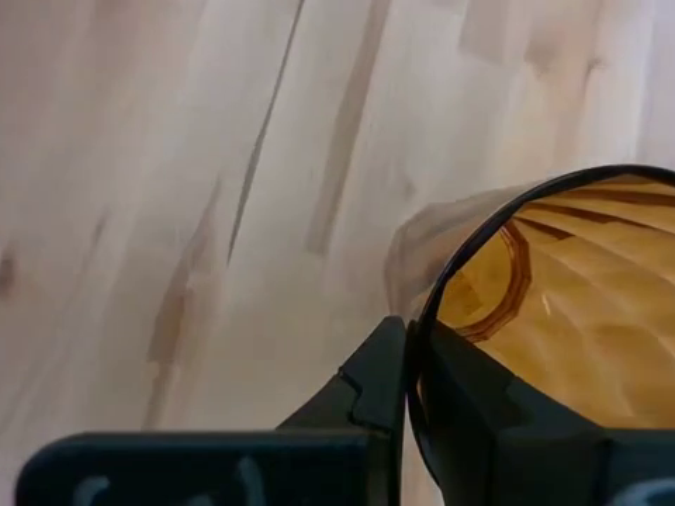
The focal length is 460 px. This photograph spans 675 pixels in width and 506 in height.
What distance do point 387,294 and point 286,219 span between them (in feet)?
0.206

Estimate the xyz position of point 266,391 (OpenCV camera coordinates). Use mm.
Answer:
(-32, 64, 212)

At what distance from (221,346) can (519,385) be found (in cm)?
16.4

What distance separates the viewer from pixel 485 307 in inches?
5.68

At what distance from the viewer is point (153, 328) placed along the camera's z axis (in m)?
0.204

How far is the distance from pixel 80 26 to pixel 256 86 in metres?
0.079

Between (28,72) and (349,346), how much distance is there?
18.6cm

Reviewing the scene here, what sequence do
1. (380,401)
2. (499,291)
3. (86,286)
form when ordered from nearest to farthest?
(380,401), (499,291), (86,286)

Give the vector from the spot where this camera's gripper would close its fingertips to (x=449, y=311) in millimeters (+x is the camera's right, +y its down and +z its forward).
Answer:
(19, -1, 38)

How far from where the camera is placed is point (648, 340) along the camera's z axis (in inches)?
4.61

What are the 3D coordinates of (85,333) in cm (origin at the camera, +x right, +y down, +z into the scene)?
(-10.6, 3.4, 19.7)

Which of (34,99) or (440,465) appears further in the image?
(34,99)

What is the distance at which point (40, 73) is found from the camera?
0.204 m

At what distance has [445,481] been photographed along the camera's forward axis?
0.077 meters

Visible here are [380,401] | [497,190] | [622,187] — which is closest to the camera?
[380,401]

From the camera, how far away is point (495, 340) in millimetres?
141

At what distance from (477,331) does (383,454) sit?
0.369ft

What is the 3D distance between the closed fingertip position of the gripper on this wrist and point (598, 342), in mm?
60

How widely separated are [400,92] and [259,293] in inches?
5.12

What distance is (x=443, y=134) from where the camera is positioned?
0.249 m

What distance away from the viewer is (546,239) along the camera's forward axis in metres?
0.129

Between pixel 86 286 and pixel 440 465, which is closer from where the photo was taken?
pixel 440 465

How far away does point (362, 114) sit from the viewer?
0.238 metres

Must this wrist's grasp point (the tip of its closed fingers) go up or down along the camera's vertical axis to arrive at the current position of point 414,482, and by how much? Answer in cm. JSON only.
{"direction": "down", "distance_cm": 9.6}

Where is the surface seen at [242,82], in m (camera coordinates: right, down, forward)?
(-0.046, -0.083, 0.225)

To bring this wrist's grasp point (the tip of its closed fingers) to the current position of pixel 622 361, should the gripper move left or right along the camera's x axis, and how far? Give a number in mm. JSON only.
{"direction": "right", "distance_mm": 62}

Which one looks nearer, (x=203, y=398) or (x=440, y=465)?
(x=440, y=465)
